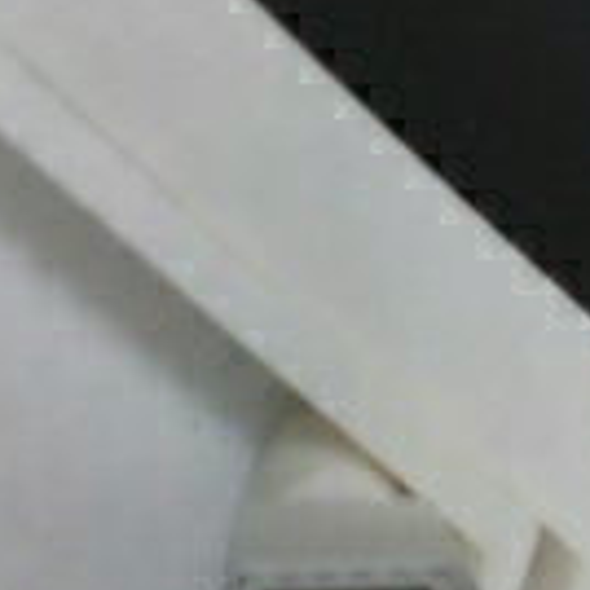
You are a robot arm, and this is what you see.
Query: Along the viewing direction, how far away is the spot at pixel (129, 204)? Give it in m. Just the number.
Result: 0.10
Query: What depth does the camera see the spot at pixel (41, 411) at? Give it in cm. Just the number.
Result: 13
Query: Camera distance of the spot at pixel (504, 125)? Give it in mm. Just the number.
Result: 132
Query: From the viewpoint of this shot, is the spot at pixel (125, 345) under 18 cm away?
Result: yes
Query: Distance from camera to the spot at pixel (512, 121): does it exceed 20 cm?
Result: no
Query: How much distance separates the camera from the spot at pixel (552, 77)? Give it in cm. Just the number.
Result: 13
